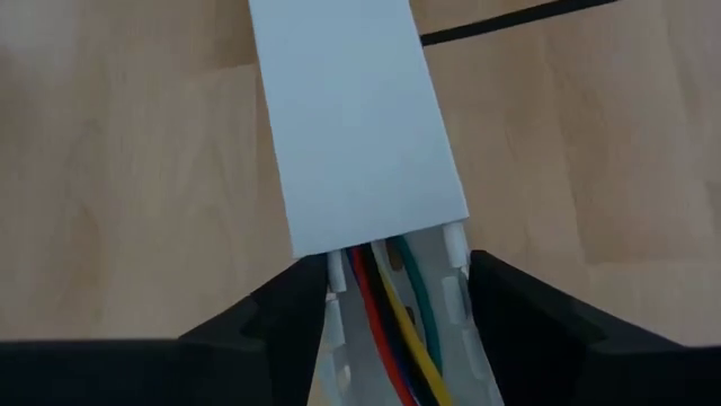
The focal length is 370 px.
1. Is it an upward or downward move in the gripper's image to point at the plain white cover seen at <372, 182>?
up
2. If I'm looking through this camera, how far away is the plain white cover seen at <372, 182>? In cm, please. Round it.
10 cm
